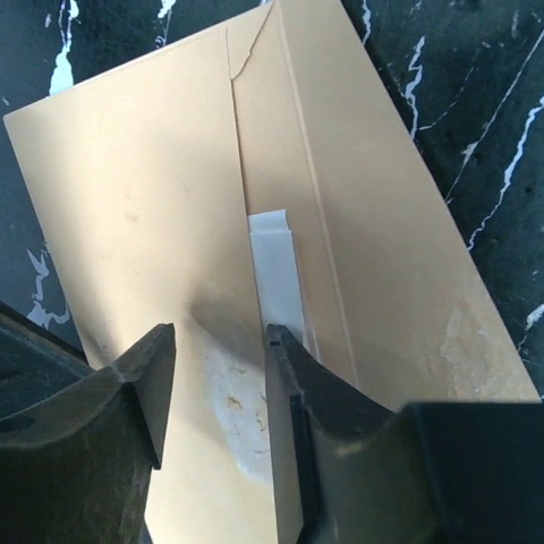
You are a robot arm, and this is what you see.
- fingertips to the envelope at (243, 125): 6.1 cm
